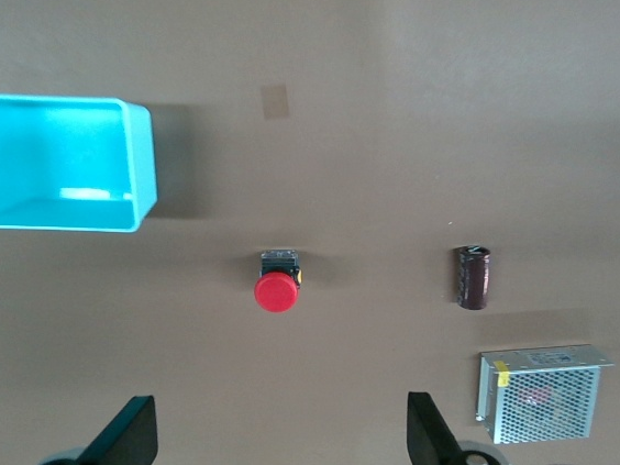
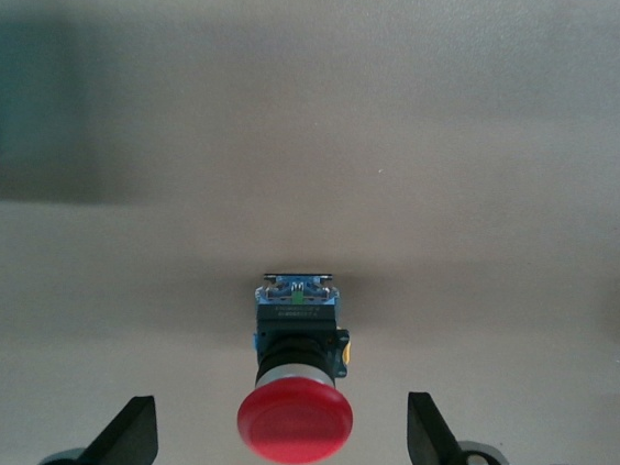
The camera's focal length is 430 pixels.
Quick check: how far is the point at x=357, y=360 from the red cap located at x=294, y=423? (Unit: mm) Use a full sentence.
The point at x=357, y=360 and the red cap located at x=294, y=423 sit about 84 mm from each other.
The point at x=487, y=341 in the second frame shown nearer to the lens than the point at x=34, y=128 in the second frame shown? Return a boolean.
False
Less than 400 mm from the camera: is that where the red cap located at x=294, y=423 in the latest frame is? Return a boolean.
True
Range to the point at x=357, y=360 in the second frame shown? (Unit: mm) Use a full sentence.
The photo places the point at x=357, y=360 in the second frame shown at a depth of 227 mm.
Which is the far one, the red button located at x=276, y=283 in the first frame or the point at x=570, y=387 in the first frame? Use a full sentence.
Depth comparison of the red button located at x=276, y=283 in the first frame and the point at x=570, y=387 in the first frame: the farther is the point at x=570, y=387 in the first frame.
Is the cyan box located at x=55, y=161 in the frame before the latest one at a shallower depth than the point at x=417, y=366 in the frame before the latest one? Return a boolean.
True
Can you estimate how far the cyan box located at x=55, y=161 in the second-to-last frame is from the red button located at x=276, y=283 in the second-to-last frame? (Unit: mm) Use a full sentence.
The real-world distance between the red button located at x=276, y=283 in the second-to-last frame and the cyan box located at x=55, y=161 in the second-to-last frame is approximately 251 mm.
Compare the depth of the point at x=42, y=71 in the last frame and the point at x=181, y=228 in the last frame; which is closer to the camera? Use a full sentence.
Comparing the point at x=42, y=71 in the last frame with the point at x=181, y=228 in the last frame, the nearer to the camera is the point at x=42, y=71 in the last frame.
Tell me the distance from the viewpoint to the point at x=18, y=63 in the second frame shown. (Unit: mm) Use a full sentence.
The camera sees the point at x=18, y=63 in the second frame shown at a depth of 158 mm.
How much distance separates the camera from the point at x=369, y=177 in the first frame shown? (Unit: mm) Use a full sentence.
The distance from the camera to the point at x=369, y=177 in the first frame shown comes out to 423 mm.
